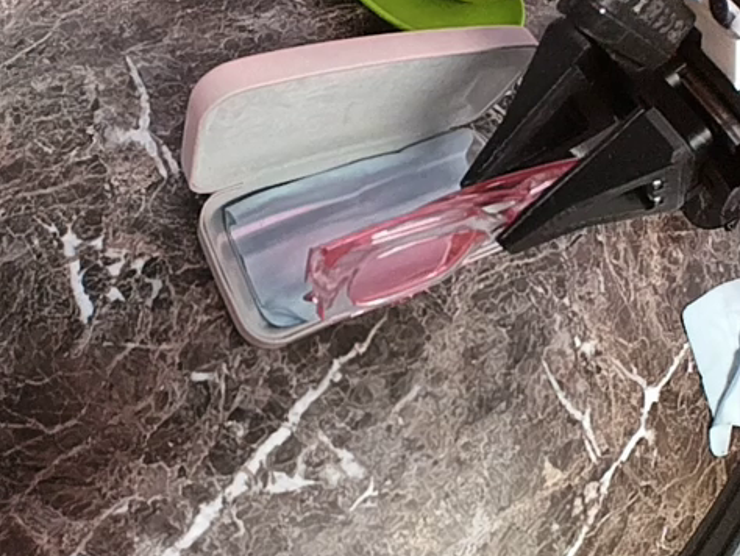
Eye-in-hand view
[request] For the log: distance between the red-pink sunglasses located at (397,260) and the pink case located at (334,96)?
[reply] 0.07 m
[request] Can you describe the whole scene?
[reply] A black gripper holds a pair of glasses with clear, pinkish-red frames at an open pink case with a light blue cloth inside. The case rests on a dark brown, marble-patterned surface with white veins. Part of a green object shows at the top edge, and something pale blue is at the right edge.
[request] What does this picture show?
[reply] A black gripper is holding pinkish-red glasses at an open pink case on a dark marble-patterned surface.
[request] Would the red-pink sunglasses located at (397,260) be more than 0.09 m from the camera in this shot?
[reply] Yes
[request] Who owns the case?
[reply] I can't tell from the photo who owns it.
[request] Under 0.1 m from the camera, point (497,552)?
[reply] No
